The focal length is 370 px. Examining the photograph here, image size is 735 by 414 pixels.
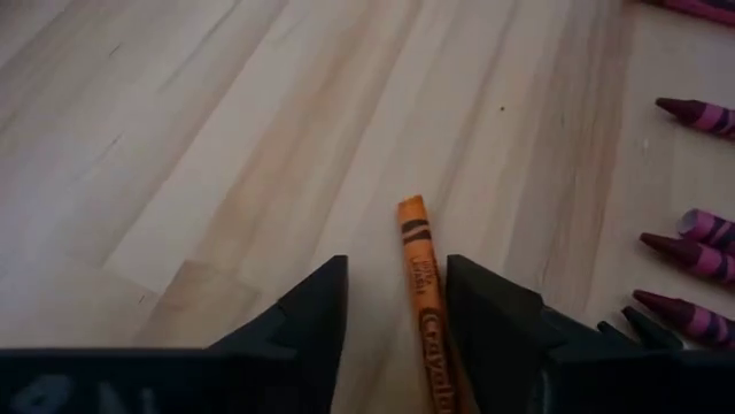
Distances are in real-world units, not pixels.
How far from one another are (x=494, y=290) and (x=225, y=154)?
92 mm

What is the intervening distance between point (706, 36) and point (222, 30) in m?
0.19

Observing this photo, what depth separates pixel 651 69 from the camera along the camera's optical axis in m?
0.14

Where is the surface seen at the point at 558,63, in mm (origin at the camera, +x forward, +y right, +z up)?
(136, 70, 54)

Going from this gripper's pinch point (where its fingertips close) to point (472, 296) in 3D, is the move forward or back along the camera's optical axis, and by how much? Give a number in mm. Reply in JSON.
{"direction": "back", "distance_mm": 24}

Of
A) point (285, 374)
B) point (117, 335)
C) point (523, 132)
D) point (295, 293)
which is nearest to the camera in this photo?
point (285, 374)

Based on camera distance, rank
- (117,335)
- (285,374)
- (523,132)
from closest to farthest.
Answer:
(285,374) < (117,335) < (523,132)

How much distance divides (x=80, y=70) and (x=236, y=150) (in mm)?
73

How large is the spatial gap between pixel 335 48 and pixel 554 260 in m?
0.11

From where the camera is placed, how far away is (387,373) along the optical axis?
95mm

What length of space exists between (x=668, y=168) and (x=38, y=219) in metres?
0.20

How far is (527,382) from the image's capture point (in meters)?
0.07

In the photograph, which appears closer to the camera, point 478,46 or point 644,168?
point 644,168

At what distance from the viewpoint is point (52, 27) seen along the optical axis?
0.15 metres

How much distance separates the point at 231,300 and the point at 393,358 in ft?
0.15

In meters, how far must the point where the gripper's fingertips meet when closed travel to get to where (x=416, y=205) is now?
0.02

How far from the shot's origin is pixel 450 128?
0.12 meters

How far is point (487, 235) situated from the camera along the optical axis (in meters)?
0.11

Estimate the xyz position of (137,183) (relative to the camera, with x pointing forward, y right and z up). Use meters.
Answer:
(0.118, -0.074, 0.009)

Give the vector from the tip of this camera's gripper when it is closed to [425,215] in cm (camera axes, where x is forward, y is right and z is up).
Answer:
(0.0, 0.6, 1.8)

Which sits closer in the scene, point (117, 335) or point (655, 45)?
point (117, 335)

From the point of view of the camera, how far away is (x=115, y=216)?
0.372 feet

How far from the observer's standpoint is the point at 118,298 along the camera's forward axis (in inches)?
4.07

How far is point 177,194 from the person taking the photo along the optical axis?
116mm

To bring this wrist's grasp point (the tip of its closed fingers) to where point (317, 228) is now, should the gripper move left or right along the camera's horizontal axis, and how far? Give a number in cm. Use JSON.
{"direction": "left", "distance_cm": 2.6}

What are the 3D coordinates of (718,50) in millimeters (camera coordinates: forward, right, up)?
(138, 130, 60)

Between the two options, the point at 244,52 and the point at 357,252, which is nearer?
the point at 357,252
